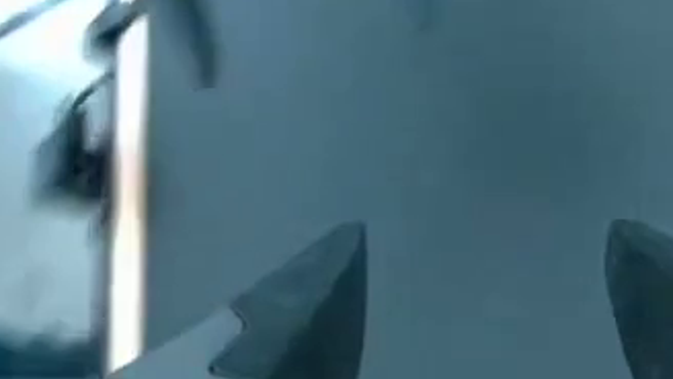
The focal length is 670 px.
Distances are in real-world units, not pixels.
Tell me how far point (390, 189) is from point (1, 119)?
2206 millimetres

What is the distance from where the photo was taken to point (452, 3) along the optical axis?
0.40 metres

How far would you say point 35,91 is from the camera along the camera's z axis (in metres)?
2.23

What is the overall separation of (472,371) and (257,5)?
0.31 meters

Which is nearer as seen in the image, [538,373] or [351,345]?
[351,345]

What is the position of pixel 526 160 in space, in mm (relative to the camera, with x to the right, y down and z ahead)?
(100, -15, 342)

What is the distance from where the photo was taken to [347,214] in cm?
39.3

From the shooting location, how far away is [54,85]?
2.18 metres

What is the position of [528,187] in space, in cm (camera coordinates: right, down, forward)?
(10.0, -0.1, 33.7)

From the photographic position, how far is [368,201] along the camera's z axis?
388mm

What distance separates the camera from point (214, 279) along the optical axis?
431 millimetres

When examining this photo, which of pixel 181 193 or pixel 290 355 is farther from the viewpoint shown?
pixel 181 193

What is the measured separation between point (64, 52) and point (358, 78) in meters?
2.03

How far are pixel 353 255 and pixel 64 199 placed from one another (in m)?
0.43

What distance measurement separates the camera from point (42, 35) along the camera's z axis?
2330mm

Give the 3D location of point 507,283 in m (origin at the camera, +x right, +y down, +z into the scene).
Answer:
(0.086, 0.047, 0.328)

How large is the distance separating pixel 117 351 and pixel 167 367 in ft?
1.37

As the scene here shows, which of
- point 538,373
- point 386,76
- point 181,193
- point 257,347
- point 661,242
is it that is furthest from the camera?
point 181,193

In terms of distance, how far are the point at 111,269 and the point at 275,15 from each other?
0.21 m

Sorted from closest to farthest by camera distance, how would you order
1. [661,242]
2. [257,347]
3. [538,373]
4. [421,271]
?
1. [257,347]
2. [661,242]
3. [538,373]
4. [421,271]

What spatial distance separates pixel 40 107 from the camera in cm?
218.2

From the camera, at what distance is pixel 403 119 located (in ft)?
1.29
